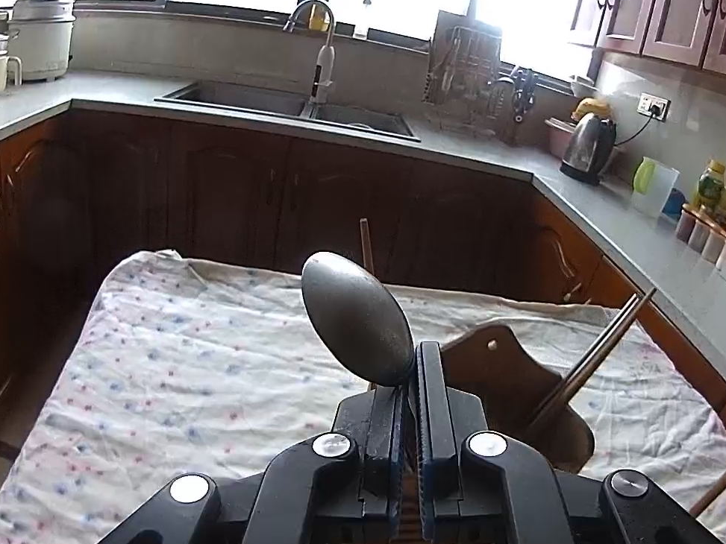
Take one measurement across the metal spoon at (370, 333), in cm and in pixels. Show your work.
Actual span ~ 3.8 cm
Edge pixels: (307, 259), (409, 379)
Span in pixels = sqrt((409 - 307)**2 + (379 - 259)**2) = 157 px
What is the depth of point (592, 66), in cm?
195.9
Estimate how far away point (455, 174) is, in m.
1.327
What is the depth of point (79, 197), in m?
1.171
